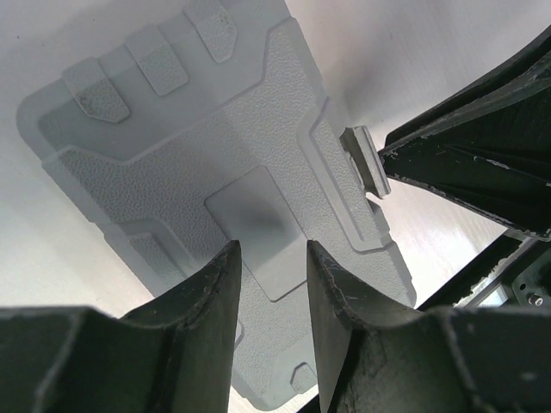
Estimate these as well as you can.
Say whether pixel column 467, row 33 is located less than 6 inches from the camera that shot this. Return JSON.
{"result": false}
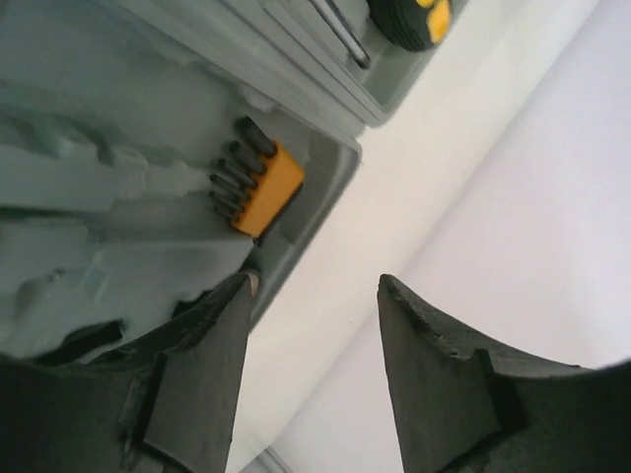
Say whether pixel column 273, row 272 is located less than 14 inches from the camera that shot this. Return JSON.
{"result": true}
